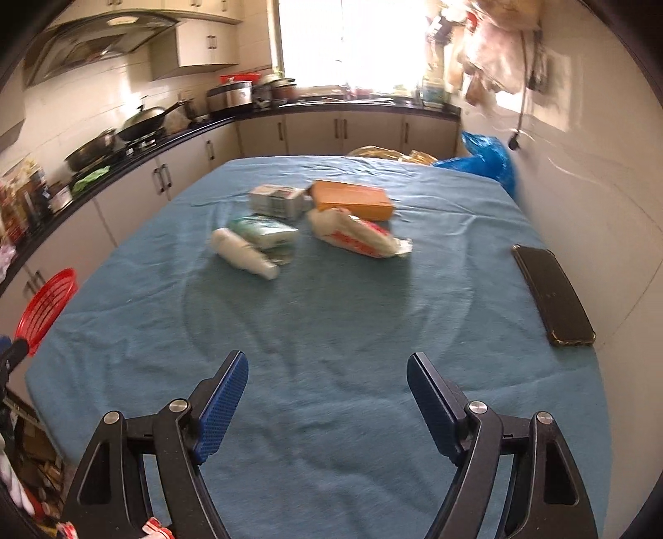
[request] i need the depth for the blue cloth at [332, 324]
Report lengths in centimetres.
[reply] approx. 21.4 centimetres
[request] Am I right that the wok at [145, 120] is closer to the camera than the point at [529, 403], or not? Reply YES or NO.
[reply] NO
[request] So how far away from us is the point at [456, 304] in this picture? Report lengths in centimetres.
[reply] approx. 22.2 centimetres
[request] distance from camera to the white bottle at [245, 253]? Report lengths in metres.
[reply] approx. 0.256 metres
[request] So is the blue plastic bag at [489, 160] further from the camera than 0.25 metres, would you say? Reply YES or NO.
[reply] YES
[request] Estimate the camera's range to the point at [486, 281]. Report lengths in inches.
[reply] approx. 9.5 inches
